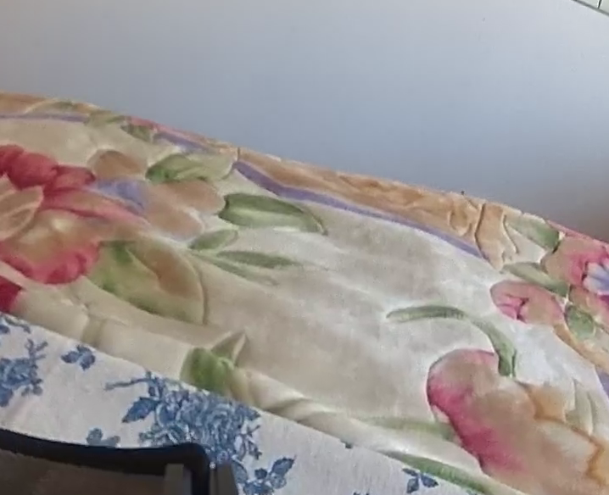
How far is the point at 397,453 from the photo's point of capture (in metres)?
0.308

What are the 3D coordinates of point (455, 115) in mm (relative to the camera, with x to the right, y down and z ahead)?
(341, -298, 1365)

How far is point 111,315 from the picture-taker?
1.246 feet

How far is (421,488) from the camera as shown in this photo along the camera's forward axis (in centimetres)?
27.0

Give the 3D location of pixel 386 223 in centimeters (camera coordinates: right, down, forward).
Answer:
(7.9, -2.4, 60.3)

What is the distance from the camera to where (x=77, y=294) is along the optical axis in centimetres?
39.4

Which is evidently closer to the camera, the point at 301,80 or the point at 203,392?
the point at 203,392

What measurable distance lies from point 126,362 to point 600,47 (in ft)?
4.320

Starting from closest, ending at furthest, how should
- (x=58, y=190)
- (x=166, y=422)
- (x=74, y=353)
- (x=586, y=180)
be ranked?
(x=166, y=422)
(x=74, y=353)
(x=58, y=190)
(x=586, y=180)

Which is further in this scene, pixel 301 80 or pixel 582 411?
pixel 301 80

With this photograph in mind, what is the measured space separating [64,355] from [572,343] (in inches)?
16.64

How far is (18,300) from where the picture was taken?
1.117 feet

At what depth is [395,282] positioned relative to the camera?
0.517 m

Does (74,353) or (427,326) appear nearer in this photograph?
(74,353)

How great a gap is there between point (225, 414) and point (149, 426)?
0.035 m

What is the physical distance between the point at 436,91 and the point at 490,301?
3.017 feet

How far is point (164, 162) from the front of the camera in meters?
0.626

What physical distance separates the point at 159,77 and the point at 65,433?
1.310 m

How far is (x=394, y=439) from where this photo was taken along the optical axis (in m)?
0.323

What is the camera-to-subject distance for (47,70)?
1.471 meters

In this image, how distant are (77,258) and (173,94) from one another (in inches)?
43.08

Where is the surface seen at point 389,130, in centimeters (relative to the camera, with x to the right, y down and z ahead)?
(19.6, -26.6, 140.3)

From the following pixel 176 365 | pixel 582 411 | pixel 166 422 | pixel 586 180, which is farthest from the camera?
pixel 586 180
